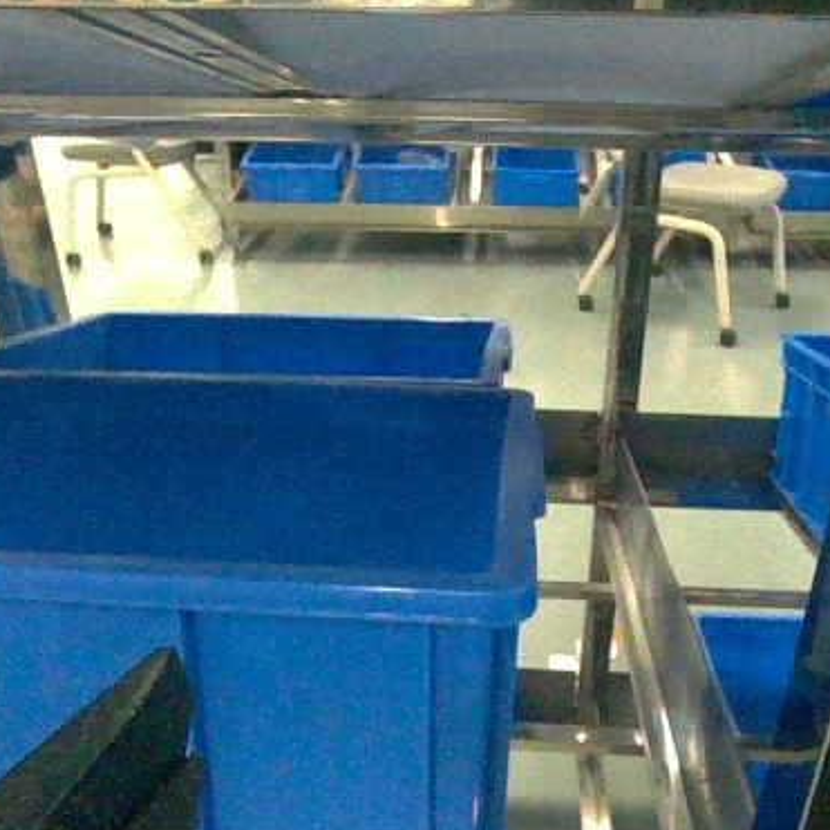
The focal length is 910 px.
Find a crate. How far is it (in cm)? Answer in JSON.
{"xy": [334, 345], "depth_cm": 102.1}
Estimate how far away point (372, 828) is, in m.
0.395
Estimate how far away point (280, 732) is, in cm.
37.7
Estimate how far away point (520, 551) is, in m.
0.372
